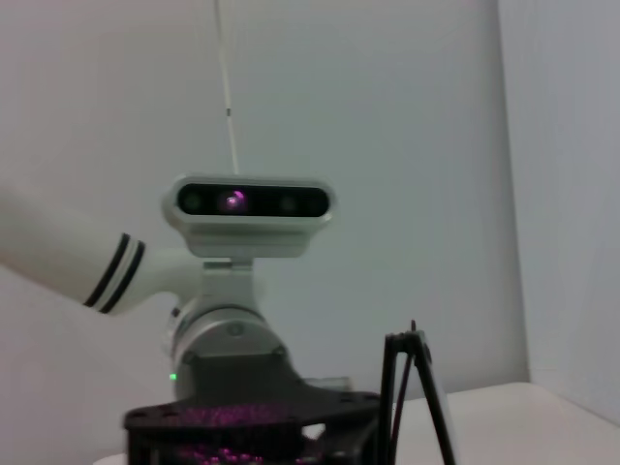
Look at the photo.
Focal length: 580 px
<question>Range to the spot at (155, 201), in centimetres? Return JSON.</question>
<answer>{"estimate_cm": 74.1}</answer>
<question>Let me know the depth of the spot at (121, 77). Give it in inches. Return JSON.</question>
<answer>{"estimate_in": 28.1}</answer>
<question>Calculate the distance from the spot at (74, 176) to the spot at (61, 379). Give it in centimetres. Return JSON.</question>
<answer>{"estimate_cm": 25.0}</answer>
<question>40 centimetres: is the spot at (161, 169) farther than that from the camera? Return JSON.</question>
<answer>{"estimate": true}</answer>
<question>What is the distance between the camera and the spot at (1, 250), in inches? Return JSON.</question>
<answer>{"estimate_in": 15.0}</answer>
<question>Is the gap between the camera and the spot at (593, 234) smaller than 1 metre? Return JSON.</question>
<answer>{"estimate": true}</answer>
